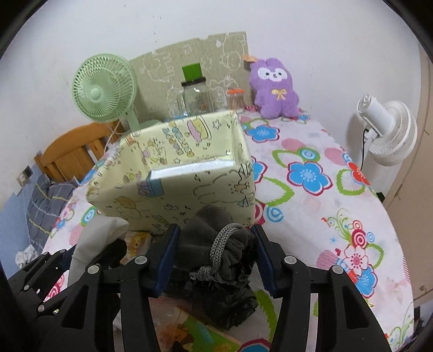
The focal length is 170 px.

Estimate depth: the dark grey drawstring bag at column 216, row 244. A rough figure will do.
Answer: 4in
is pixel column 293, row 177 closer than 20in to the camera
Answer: yes
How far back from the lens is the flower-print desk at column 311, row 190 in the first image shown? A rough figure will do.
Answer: 9in
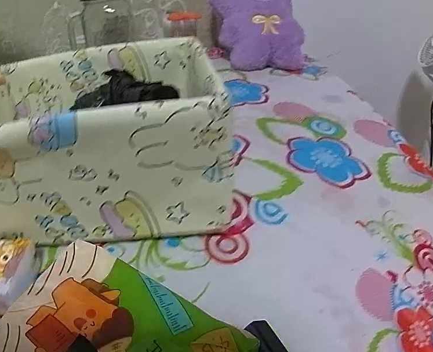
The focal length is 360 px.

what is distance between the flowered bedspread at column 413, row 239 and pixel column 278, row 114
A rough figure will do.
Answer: 8in
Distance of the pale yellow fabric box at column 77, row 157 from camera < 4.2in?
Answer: no
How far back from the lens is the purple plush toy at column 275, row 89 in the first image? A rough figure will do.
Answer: 15in
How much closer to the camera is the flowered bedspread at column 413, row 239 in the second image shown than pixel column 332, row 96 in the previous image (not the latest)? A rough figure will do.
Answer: 9in
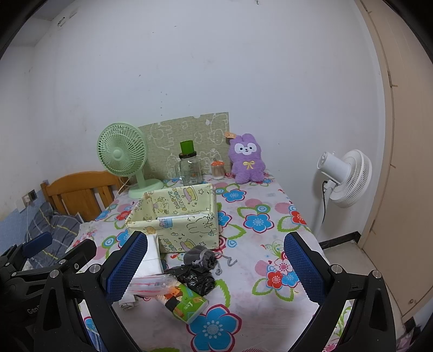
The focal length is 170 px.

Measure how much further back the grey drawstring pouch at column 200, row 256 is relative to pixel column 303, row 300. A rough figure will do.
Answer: 4in
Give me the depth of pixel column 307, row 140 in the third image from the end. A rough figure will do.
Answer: 13in
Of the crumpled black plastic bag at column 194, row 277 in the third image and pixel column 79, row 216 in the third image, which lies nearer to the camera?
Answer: the crumpled black plastic bag at column 194, row 277 in the third image
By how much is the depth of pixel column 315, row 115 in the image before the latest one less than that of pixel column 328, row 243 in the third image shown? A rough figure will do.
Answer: 24in
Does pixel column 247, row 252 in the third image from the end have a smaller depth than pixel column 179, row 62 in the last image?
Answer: yes
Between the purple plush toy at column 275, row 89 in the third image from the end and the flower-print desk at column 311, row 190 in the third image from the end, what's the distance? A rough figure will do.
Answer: 13in
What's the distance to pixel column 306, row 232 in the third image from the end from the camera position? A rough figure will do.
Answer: 7in
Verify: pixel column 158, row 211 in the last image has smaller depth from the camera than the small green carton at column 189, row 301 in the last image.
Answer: no
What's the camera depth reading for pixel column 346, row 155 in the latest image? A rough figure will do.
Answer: 24in
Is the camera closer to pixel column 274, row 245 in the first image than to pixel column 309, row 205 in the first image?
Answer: yes
